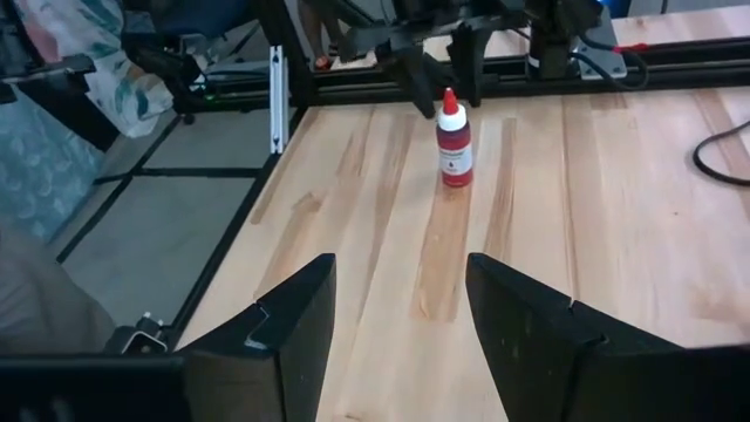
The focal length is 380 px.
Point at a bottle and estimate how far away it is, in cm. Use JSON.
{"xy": [454, 129], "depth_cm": 38.1}
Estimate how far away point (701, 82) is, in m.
0.443
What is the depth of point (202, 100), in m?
0.697
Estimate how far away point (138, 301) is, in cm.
153.6
